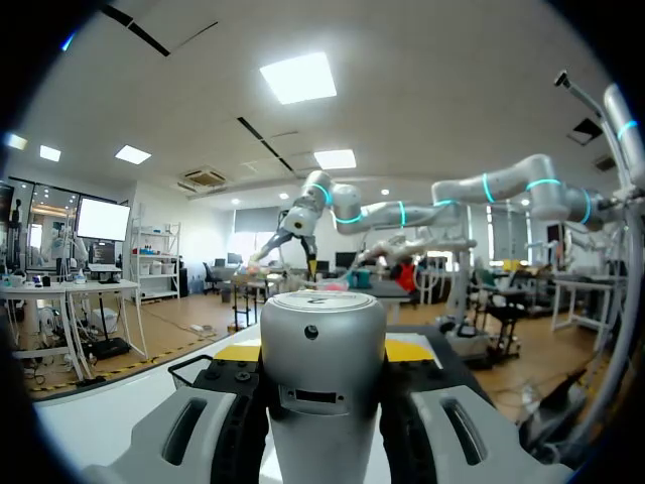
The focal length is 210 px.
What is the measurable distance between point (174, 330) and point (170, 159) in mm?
2711

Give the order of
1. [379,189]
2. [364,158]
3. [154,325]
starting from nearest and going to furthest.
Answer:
[154,325], [364,158], [379,189]

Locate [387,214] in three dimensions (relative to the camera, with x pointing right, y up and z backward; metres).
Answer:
(0.202, 0.118, -0.694)

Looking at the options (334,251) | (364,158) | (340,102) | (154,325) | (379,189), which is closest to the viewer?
(340,102)

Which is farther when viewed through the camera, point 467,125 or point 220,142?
point 220,142

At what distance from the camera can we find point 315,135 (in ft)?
8.38

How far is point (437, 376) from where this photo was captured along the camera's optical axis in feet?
0.21

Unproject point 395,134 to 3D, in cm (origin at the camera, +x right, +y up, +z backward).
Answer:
(89.6, 151.3, -242.3)

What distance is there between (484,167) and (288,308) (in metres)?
4.16

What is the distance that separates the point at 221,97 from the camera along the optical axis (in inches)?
62.40

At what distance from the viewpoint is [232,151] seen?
2.82 meters

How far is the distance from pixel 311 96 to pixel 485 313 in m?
3.07

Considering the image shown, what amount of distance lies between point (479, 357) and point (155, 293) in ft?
17.91

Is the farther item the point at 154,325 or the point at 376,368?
the point at 154,325

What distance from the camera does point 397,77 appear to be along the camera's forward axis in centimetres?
140.1

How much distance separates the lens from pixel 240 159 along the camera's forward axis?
10.212 feet

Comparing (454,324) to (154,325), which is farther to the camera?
(154,325)

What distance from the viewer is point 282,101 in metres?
1.75

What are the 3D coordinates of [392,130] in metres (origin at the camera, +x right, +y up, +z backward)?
(0.830, 1.518, -2.338)

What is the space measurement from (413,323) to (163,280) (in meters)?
5.21

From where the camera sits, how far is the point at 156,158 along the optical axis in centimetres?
249.2

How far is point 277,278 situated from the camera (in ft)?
8.52

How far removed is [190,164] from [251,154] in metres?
1.21
